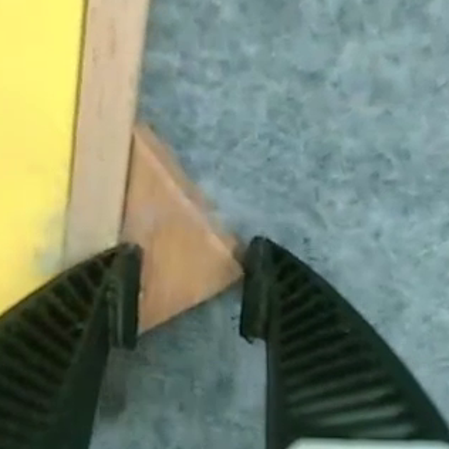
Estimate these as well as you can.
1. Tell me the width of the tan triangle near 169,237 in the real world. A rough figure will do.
17 mm
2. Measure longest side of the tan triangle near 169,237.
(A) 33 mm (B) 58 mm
A
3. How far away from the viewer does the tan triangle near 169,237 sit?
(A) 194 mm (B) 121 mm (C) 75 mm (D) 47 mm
B
